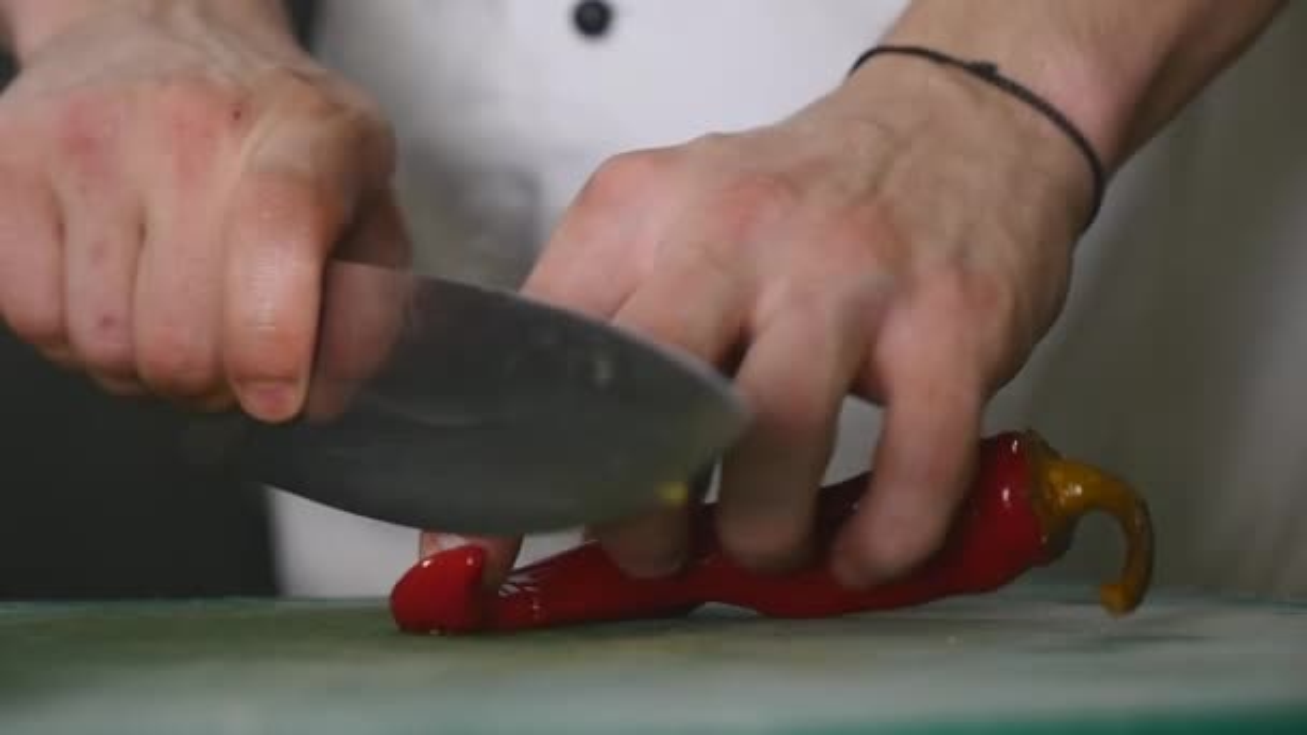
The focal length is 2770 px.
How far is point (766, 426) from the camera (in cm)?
60.8
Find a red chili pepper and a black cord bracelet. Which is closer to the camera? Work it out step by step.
Red chili pepper: at (966, 561), depth ≈ 63.4 cm
Black cord bracelet: at (1020, 95), depth ≈ 70.8 cm
Compare the depths: 63.4 < 70.8
Answer: red chili pepper
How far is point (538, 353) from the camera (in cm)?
58.8
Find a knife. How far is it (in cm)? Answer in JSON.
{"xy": [484, 411], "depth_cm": 59.3}
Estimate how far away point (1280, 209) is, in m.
0.916
